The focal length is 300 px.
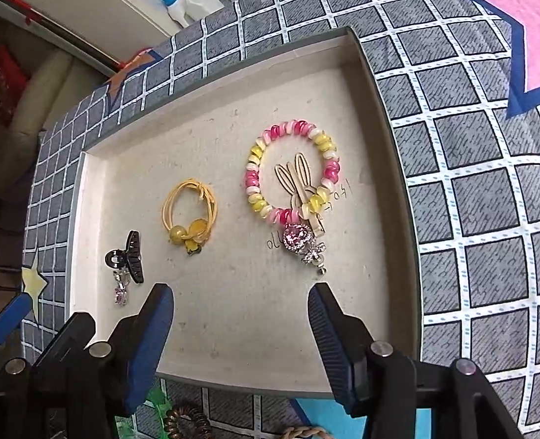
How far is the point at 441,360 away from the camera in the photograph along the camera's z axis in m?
0.13

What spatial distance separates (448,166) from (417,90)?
0.182 ft

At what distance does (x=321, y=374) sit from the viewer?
0.16 meters

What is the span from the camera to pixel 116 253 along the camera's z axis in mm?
228

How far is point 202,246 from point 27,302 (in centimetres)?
16.5

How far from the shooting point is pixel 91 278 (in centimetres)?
26.4

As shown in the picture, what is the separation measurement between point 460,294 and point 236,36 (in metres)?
0.28

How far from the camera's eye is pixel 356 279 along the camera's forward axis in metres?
0.16

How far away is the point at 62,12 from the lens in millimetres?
672

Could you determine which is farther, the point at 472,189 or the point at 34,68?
the point at 34,68

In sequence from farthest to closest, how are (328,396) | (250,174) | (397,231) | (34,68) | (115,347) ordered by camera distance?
(34,68)
(250,174)
(397,231)
(328,396)
(115,347)

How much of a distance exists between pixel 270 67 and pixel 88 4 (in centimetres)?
100.6

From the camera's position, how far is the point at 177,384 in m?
0.20

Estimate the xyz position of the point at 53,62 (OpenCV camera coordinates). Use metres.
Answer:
(-0.869, -0.646, 0.881)

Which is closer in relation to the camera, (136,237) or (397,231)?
(397,231)

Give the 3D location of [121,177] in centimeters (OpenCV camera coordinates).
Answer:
(-15.0, -4.3, 28.1)

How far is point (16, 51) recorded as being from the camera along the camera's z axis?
2.967 ft
